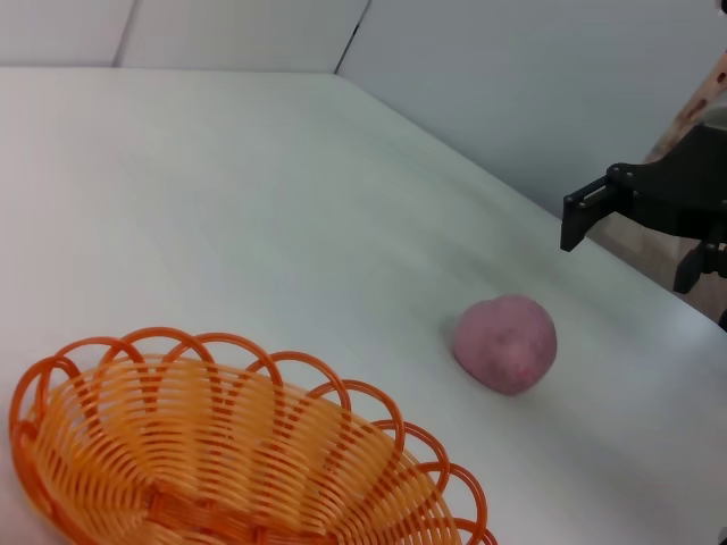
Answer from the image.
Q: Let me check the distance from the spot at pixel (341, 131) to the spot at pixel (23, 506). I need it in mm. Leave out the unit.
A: 535
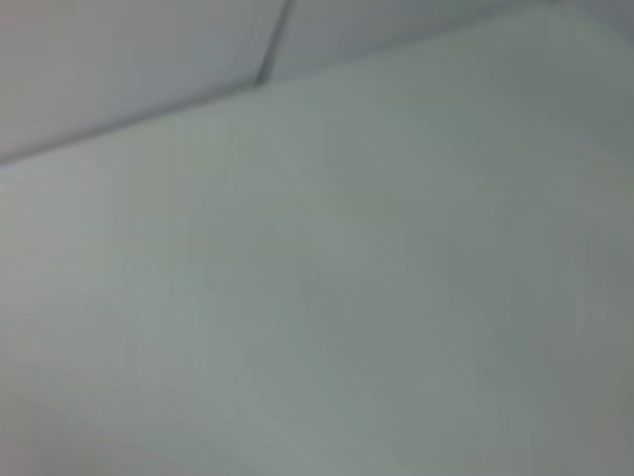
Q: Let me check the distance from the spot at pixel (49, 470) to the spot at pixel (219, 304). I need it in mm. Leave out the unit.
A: 116
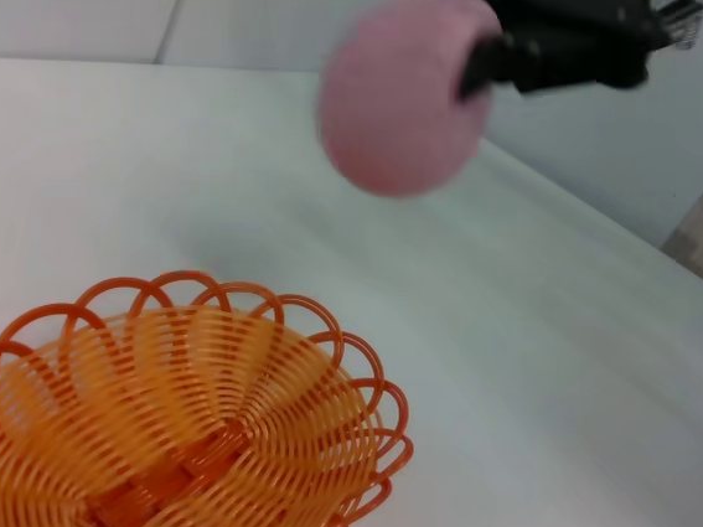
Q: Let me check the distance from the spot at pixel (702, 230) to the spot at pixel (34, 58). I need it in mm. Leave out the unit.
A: 2053
